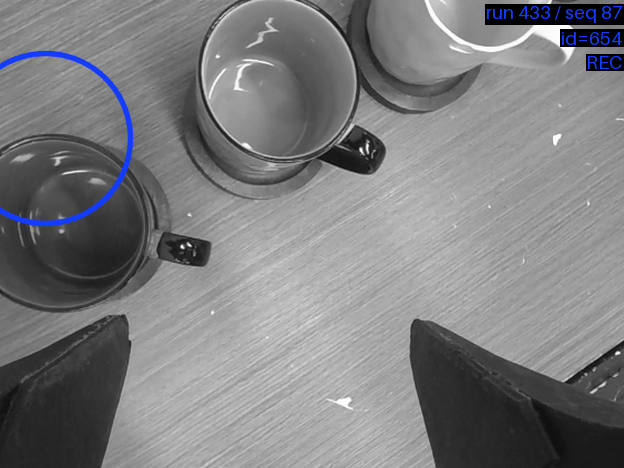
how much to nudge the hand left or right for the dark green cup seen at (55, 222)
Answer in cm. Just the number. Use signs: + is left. 14.2
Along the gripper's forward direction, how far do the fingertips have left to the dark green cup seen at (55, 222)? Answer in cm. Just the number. 14.3
